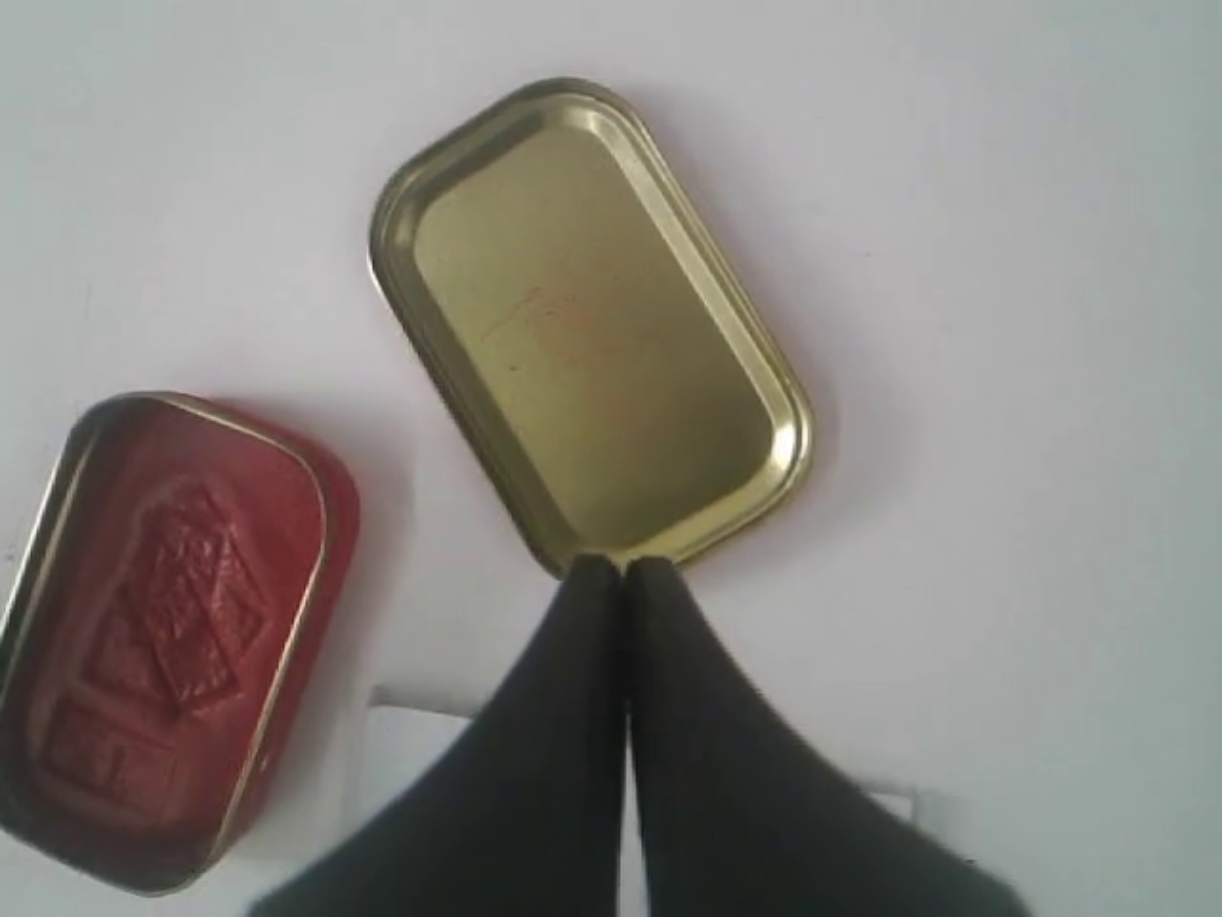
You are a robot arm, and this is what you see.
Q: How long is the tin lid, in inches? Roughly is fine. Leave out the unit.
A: 6
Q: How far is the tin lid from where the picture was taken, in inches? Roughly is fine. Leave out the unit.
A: 11
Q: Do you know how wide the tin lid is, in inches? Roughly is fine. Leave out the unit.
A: 4
